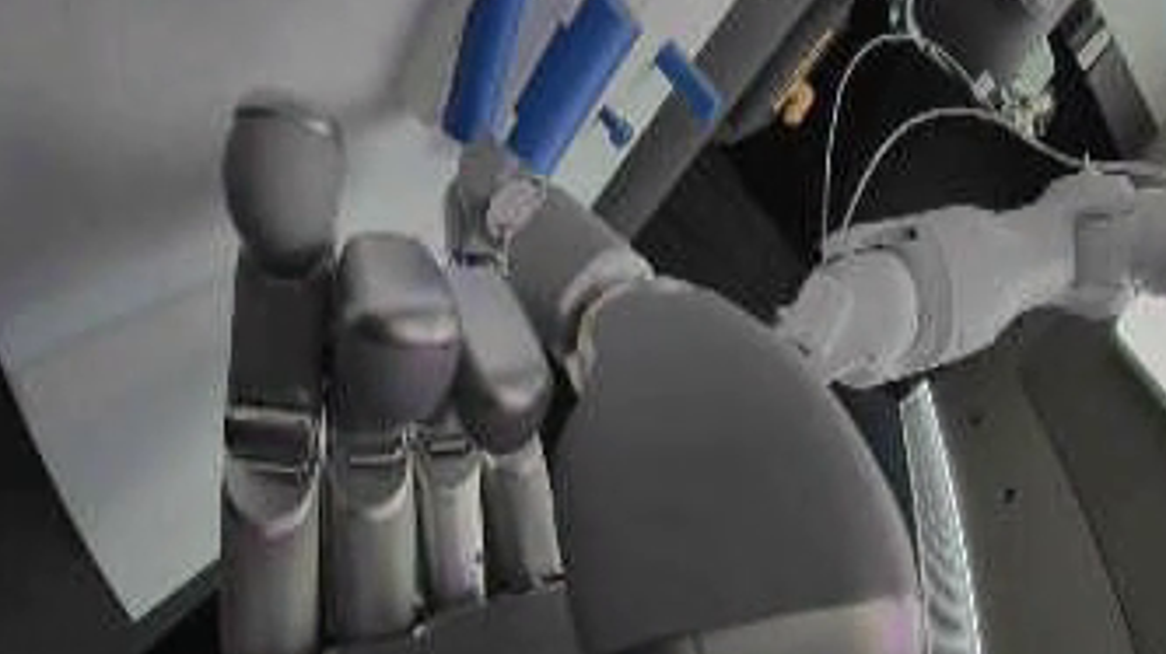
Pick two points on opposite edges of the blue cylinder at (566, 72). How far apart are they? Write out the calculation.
Real size: about 2.2 cm
Edge pixels: (544, 59), (601, 94)
Size in pixels = sqrt((601 - 544)^2 + (94 - 59)^2) = 67 px
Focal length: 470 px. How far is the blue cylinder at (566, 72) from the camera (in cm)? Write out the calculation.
Depth = focal length * real size / size in pixels = 470 * 2.2 / 67 = 15.4 cm
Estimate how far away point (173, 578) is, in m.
0.20
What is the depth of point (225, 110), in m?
0.09
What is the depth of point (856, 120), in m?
2.55
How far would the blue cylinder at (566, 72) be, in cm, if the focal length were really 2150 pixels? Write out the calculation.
Depth = focal length * real size / size in pixels = 2150 * 2.2 / 67 = 70.6 cm
